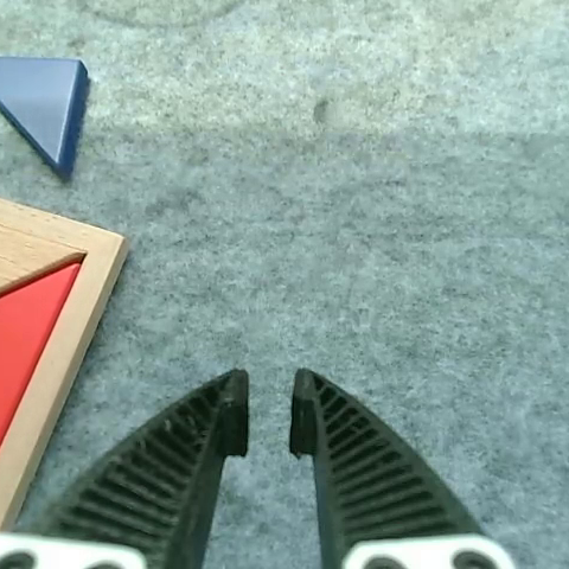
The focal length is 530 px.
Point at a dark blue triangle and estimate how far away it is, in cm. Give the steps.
Position in the image: (40, 94)
Edges: (9, 121), (77, 59)
Apparent size = √((77 - 9)² + (121 - 59)²) = 92 px
Physical size ≈ 3.4 cm
Depth = focal length × physical size / apparent size = 530 × 3.4 / 92 = 19.6 cm
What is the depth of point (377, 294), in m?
0.182
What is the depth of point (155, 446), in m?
0.097
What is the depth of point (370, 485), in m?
0.092
